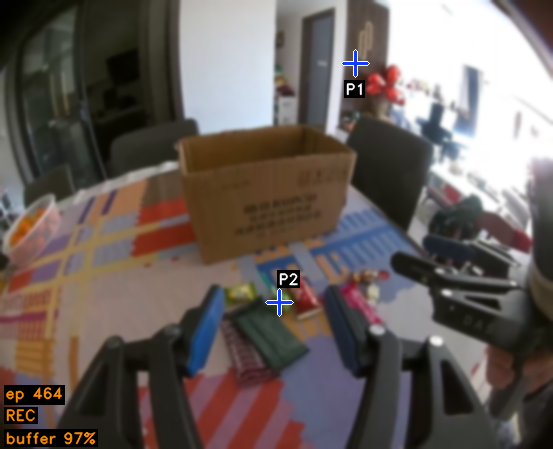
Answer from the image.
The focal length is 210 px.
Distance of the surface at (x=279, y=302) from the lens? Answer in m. about 0.244 m
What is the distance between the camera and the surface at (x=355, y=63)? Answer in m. about 1.739 m
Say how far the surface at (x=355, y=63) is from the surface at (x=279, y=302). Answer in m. about 2.729 m
